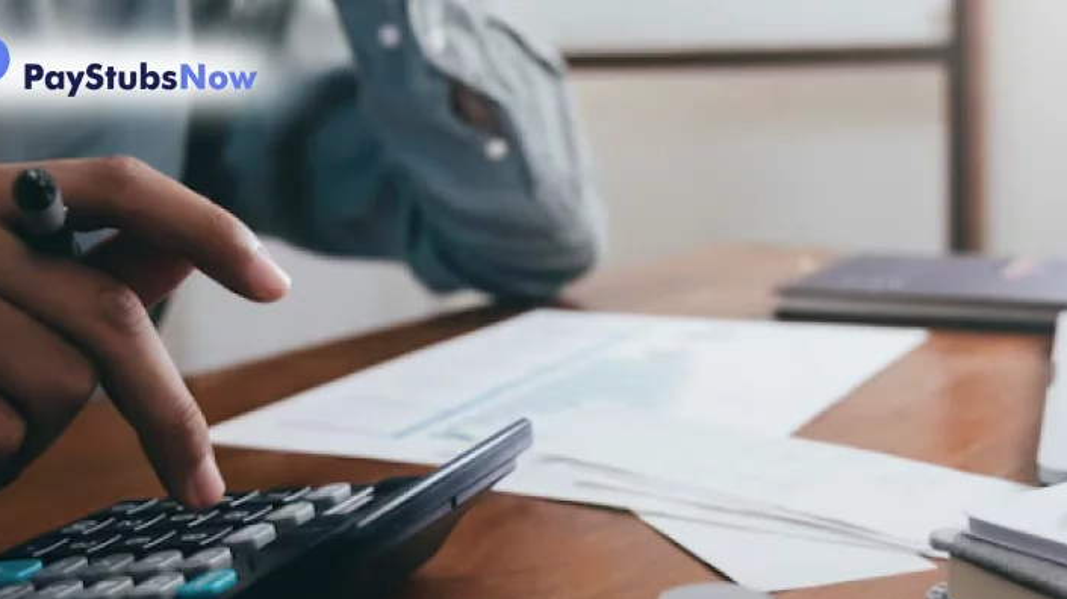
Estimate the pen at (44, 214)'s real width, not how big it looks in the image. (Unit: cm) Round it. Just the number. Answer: 1
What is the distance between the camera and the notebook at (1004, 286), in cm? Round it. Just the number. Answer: 93
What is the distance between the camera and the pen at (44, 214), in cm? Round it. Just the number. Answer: 51
